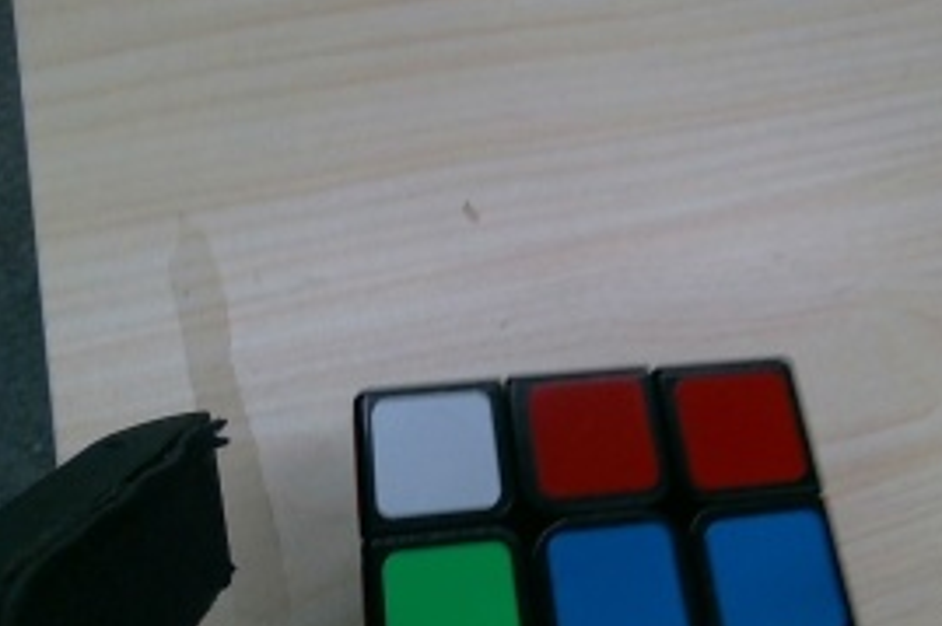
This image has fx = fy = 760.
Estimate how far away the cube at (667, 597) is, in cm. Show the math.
Actual span ≈ 5.6 cm
Edge pixels: (364, 613), (847, 588)
Apparent span = √((847 - 364)² + (613 - 588)²) = 484 px
Distance = focal length × actual span / apparent span = 760 × 5.6 / 484 = 8.8 cm
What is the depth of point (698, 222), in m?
0.175
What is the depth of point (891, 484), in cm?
15.4
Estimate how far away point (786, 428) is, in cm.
9.6
